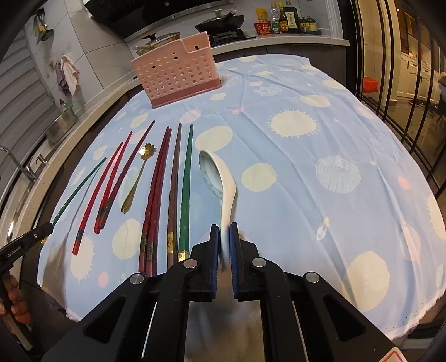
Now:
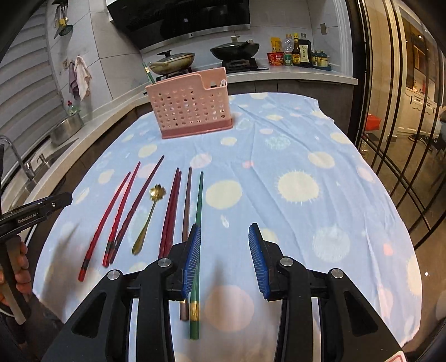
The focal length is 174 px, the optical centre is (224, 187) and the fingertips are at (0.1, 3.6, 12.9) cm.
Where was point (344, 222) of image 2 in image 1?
[348, 153]
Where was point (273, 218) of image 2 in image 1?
[268, 153]
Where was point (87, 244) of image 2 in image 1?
[81, 215]
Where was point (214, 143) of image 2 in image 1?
[204, 100]
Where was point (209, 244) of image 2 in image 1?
[199, 183]
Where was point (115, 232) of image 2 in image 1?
[107, 196]
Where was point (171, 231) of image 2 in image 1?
[160, 182]
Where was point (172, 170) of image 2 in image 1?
[162, 129]
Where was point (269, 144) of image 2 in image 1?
[259, 92]
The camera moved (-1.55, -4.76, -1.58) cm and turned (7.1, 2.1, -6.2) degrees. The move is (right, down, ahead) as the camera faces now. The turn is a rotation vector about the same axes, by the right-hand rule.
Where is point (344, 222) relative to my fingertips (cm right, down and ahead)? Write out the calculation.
Match in image 1: (348, 153)
Lens distortion: too large to triangulate
Depth ≈ 17.5 cm
Right of the camera ≈ 15.0 cm
Down from the camera ≈ 4.4 cm
Offset = (right, down, depth) − fingertips = (15.0, 4.4, 17.5) − (0.1, 3.6, 12.9) = (14.9, 0.8, 4.6) cm
Is that point where the fingertips would close? no
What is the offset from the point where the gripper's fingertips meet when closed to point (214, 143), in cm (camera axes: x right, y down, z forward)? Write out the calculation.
Match in image 1: (204, 100)
Lens distortion: too large to triangulate
Depth ≈ 34.9 cm
Right of the camera ≈ -1.9 cm
Down from the camera ≈ -9.0 cm
Offset = (right, down, depth) − fingertips = (-1.9, -9.0, 34.9) − (0.1, 3.6, 12.9) = (-2.0, -12.6, 22.0) cm
Is that point where the fingertips would close? no
